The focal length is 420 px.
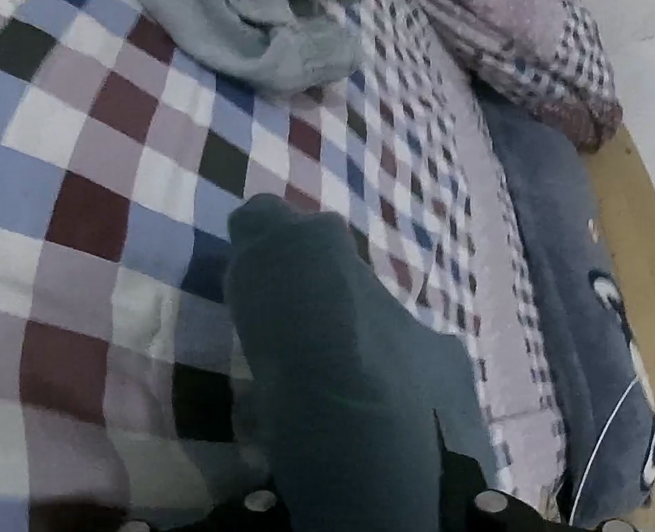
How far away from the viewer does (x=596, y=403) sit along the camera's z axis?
58.1cm

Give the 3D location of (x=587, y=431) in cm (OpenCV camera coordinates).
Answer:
(43.5, 27.1, 57.1)

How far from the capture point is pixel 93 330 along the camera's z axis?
0.332 ft

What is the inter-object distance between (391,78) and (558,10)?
1.961 ft

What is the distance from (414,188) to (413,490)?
0.983 feet

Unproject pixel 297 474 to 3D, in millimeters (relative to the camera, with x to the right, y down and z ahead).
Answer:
(-7, 40, 74)

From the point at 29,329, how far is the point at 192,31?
0.140 m

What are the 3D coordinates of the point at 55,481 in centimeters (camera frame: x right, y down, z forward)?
(-6.8, 4.9, 7.6)

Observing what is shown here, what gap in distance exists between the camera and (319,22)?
19.8 cm

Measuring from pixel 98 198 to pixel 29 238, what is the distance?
0.087 feet

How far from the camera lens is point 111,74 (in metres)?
0.128

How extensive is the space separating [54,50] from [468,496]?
179mm

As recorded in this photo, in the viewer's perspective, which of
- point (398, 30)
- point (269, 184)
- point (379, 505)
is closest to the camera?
point (379, 505)

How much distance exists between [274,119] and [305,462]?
0.556ft

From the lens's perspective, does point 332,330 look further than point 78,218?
No

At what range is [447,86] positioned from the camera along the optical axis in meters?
0.597

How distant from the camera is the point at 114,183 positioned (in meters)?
0.119

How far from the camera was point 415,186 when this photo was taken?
0.347 m

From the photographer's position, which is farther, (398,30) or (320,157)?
(398,30)

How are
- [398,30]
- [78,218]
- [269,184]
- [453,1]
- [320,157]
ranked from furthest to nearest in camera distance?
[453,1]
[398,30]
[320,157]
[269,184]
[78,218]

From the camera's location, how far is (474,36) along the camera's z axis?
2.188 feet

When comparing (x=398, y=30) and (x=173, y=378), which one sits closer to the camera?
(x=173, y=378)

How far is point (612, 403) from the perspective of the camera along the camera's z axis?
56.8 centimetres
